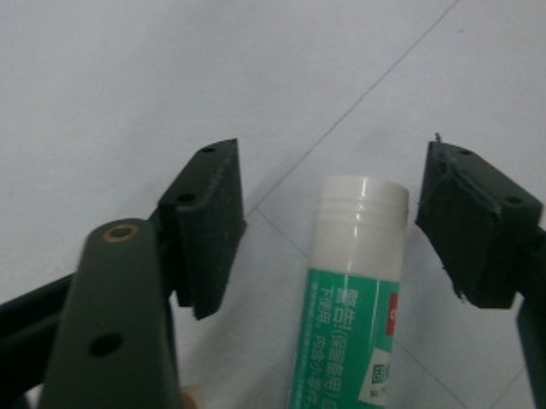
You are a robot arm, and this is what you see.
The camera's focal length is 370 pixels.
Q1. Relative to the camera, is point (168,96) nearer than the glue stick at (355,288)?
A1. no

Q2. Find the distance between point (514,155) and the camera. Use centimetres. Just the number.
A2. 11.3

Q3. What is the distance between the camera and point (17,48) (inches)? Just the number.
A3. 5.5

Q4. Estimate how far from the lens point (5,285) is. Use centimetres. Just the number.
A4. 12.5

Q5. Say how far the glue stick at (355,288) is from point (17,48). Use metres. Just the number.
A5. 0.145

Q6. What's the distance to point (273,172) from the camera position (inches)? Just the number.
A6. 4.8

